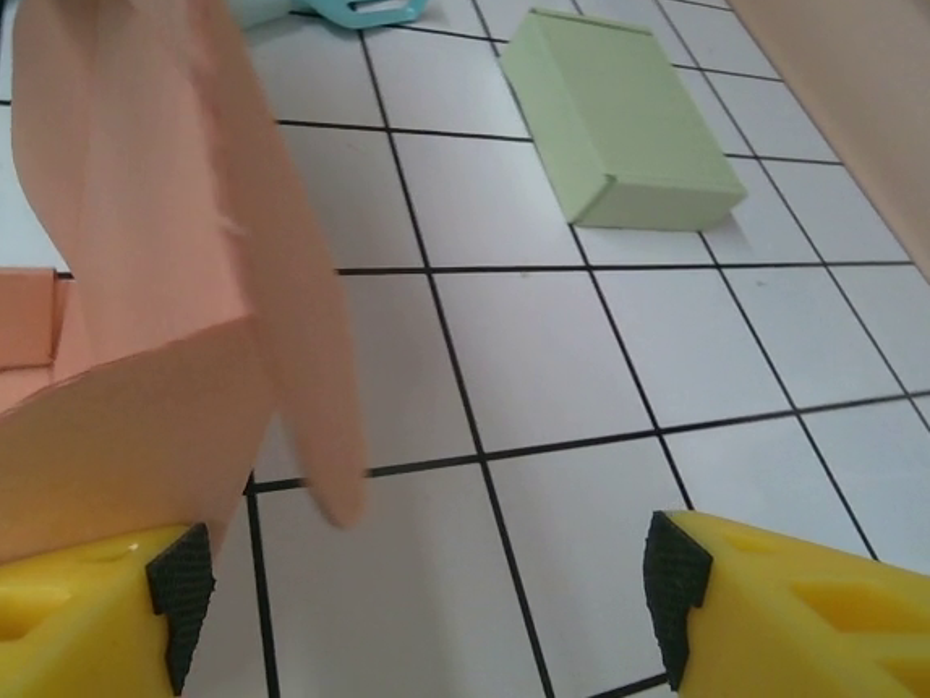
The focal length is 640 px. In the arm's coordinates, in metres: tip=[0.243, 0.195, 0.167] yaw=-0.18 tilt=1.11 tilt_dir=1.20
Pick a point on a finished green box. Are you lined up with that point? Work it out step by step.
Finished green box: at (632, 156)
Spot straight below the gripper: (265, 672)
Error right in the picture ≈ 0.170 m
Error up in the picture ≈ 0.259 m
Picture right, in the arm's axes = (cos(yaw), sin(yaw)) = (cos(-0.18), sin(-0.18)) = (0.984, -0.179)
Picture up, in the arm's axes = (-sin(yaw), cos(yaw)) = (0.179, 0.984)
Move = error right · picture right + error up · picture up = 0.170 · (0.984, -0.179) + 0.259 · (0.179, 0.984) = (0.214, 0.224) m
Target = tip + move = (0.243, 0.195) + (0.214, 0.224) = (0.457, 0.419) m
Distance to move = √(0.214² + 0.224²) = 0.310 m
Lined up (within 0.02 m)? 0.310 ≥ 0.02, so no
